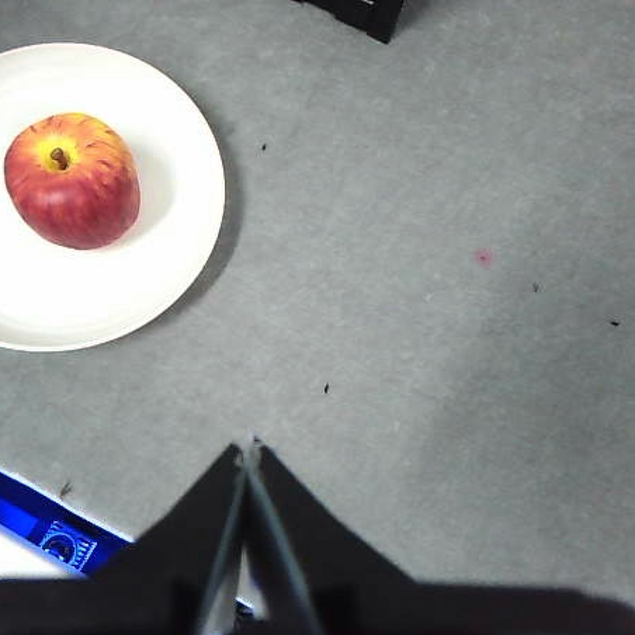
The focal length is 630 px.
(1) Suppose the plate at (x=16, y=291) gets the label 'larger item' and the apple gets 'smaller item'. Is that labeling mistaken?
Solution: no
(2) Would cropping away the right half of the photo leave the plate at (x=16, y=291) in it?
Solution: yes
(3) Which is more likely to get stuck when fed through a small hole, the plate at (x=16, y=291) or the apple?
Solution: the plate
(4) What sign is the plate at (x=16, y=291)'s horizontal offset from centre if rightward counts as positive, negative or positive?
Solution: negative
